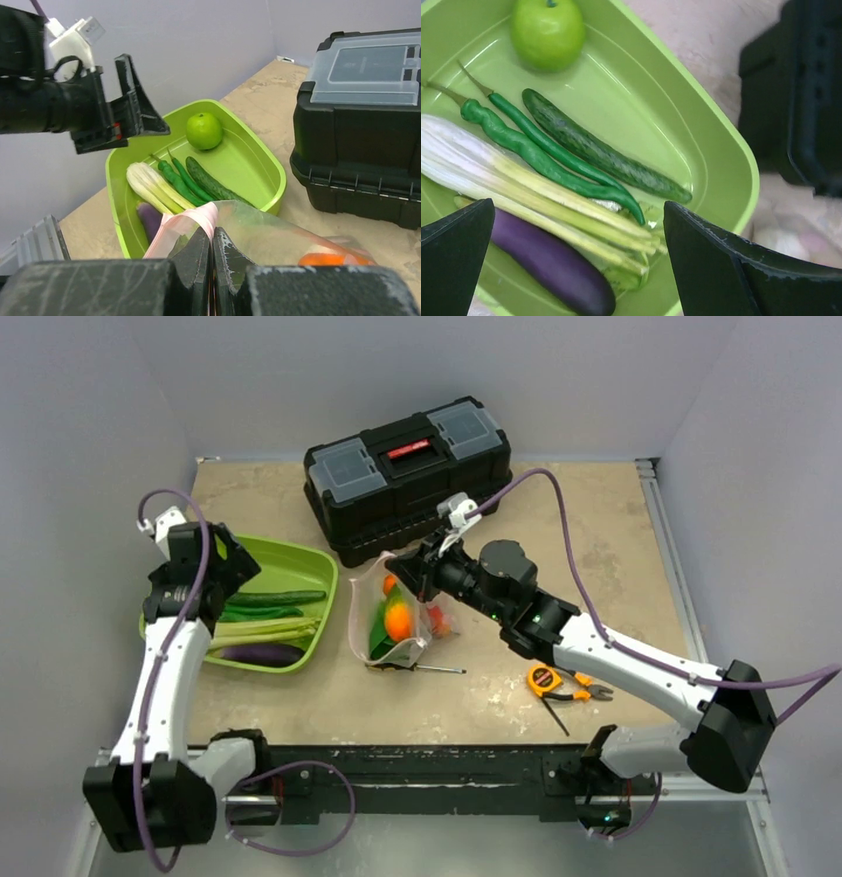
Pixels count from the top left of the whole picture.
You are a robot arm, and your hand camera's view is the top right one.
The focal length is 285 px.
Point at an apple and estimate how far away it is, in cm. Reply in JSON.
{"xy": [548, 25], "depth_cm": 27.3}
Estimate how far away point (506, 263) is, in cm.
29.1
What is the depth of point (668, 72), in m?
0.29
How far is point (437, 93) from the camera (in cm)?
31.4
